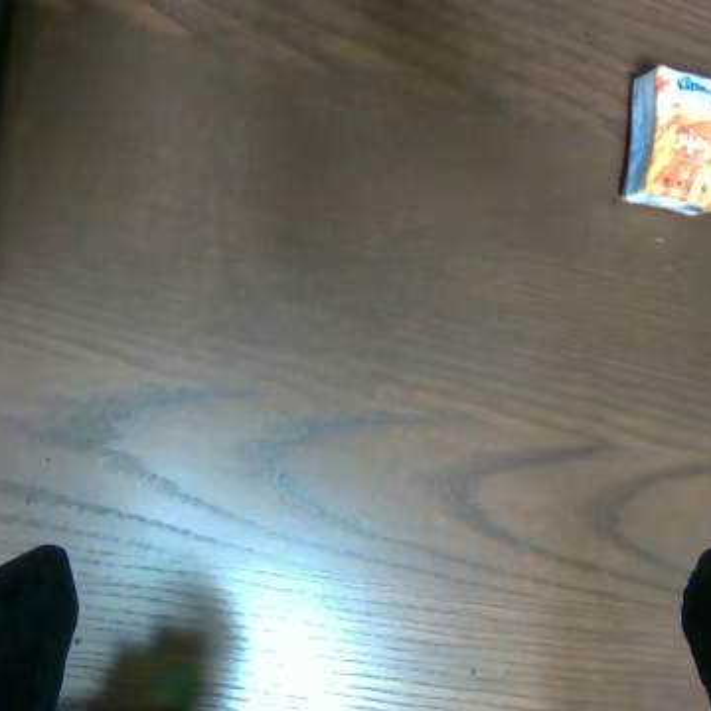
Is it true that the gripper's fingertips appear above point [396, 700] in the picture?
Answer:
yes
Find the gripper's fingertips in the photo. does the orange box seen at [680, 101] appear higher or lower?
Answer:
higher
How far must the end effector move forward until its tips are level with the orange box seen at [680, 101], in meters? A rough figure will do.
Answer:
about 0.31 meters
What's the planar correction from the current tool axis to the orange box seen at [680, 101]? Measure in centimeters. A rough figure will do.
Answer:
17 centimeters right, 4 centimeters up
